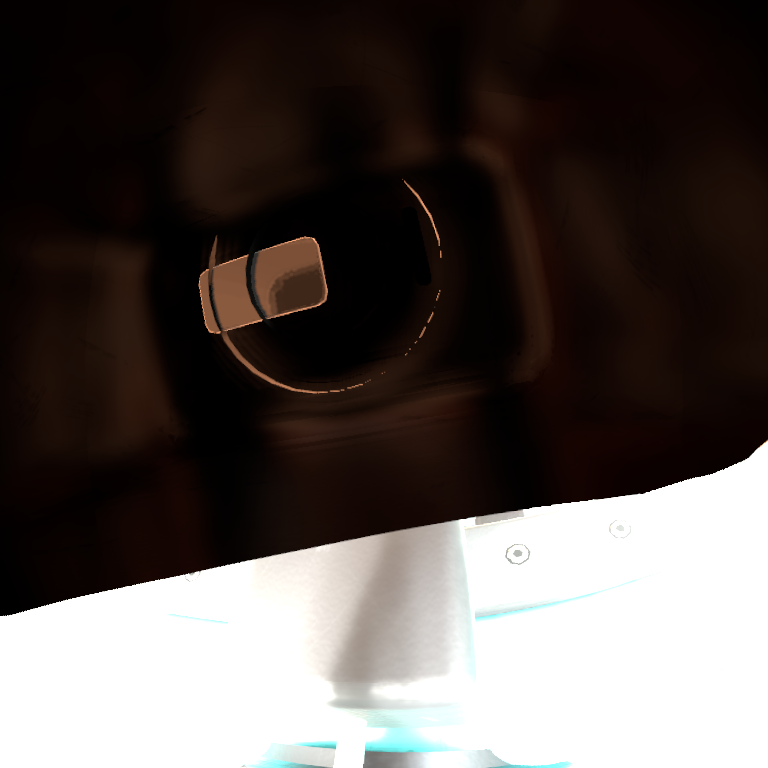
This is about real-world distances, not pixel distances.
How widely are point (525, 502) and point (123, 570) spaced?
0.022 meters

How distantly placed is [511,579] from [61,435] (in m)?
0.075

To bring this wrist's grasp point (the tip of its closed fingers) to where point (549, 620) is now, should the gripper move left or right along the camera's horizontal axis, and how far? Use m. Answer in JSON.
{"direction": "right", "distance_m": 0.016}

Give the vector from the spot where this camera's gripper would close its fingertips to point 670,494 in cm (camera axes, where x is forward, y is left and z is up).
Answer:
(8.3, -22.5, -8.3)

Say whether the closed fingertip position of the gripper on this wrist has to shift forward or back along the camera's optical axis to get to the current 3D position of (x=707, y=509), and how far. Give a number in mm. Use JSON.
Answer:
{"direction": "forward", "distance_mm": 75}

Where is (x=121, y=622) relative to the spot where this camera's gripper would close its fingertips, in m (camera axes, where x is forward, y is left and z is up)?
(0.027, 0.194, -0.160)

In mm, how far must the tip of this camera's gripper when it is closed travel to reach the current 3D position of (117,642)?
259

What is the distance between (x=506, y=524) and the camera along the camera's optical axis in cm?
6.9

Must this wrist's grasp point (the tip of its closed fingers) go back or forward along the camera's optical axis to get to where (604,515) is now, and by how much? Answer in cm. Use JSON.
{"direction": "back", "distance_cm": 9.6}

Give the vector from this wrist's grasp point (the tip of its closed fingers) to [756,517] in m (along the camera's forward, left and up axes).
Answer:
(0.686, -1.341, -0.476)

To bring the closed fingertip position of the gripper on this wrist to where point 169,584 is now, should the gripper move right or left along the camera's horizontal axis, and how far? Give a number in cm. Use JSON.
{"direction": "left", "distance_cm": 6.0}

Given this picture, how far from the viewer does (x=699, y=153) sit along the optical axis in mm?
13

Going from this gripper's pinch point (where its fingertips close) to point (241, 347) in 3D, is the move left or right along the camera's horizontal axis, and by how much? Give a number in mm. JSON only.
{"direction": "left", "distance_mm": 35}

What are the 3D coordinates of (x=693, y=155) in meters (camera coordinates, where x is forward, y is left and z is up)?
(0.014, -0.017, 0.013)

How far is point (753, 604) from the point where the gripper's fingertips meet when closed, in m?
1.835

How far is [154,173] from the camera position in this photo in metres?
0.039

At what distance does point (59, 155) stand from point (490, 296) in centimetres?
6.3

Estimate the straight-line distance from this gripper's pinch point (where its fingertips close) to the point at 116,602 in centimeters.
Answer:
24.6

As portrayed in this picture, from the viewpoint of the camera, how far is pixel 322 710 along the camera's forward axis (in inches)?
1.27

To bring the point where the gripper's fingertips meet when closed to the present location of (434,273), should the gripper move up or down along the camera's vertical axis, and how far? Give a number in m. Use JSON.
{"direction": "up", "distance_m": 0.025}
